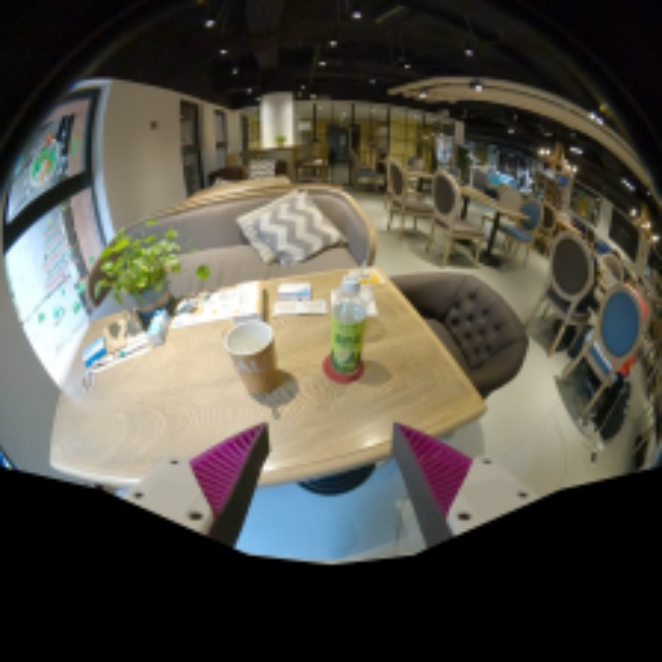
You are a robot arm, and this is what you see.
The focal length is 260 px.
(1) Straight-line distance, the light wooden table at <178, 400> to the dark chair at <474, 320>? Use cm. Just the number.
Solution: 103.4
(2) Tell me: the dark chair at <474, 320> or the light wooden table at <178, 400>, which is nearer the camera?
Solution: light wooden table
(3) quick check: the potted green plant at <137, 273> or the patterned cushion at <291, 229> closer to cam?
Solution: potted green plant
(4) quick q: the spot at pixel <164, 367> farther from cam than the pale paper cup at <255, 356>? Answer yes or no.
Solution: yes
